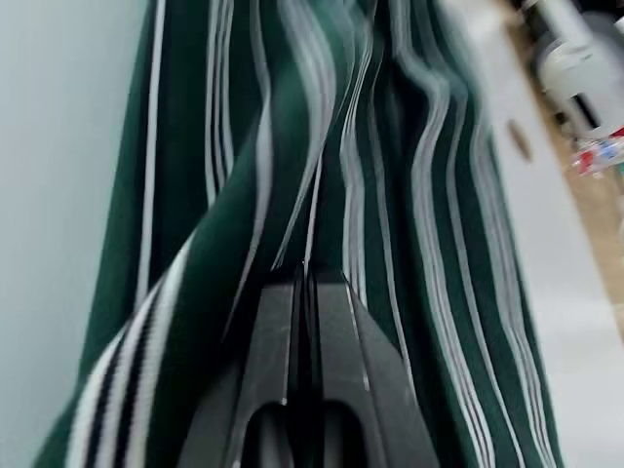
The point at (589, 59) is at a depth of 38.9 centimetres.
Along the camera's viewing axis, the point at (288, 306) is 6.7 centimetres out.
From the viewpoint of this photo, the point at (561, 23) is 41.2 centimetres away.
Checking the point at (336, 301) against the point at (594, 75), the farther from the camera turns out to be the point at (594, 75).
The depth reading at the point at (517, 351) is 16.3 centimetres.
